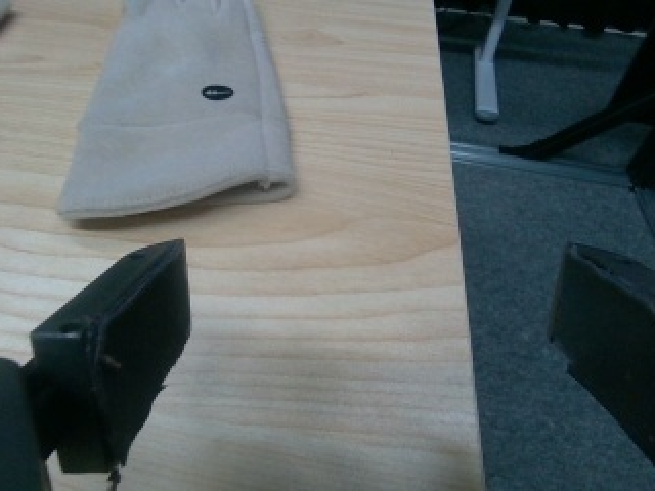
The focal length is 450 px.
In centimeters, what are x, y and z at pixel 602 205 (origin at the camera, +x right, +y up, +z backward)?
(72.3, 10.5, -116.6)

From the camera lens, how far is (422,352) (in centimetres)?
13.4

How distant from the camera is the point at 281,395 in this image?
4.83 inches

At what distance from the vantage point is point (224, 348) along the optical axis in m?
0.132

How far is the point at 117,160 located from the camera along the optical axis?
17.7cm

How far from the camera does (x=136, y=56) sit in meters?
0.228

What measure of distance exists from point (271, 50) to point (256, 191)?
5.18 inches

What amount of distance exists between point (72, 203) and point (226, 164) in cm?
5.6

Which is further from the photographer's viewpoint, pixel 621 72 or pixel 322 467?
pixel 621 72

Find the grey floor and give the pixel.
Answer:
(555, 254)

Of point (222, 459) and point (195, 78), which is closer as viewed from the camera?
point (222, 459)

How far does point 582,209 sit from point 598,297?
1.235m

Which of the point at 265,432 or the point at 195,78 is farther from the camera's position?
the point at 195,78

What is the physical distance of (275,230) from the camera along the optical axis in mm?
166

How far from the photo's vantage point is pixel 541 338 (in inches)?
34.68

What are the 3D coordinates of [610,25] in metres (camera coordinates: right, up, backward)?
(1.168, 0.907, -1.824)

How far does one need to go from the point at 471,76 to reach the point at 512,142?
0.397 metres

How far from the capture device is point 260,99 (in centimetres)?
21.1
